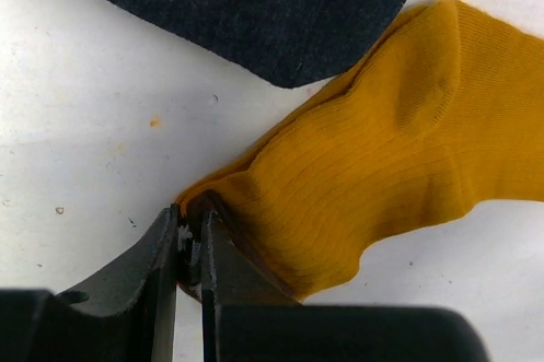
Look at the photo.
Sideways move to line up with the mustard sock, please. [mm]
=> right: 102
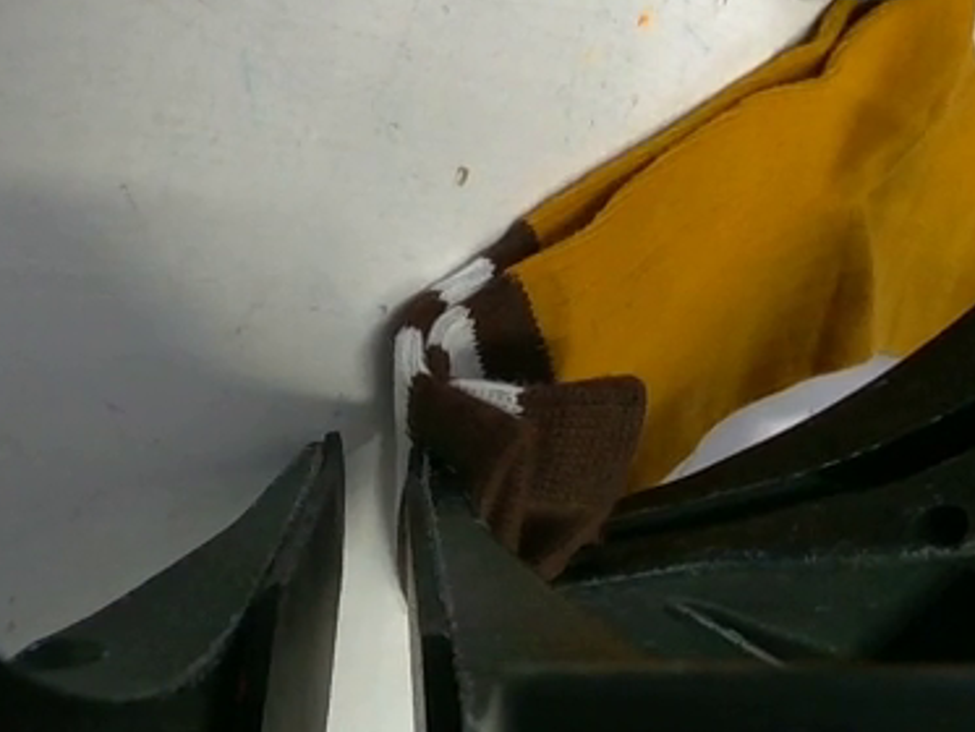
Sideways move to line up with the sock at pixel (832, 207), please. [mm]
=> right: 97
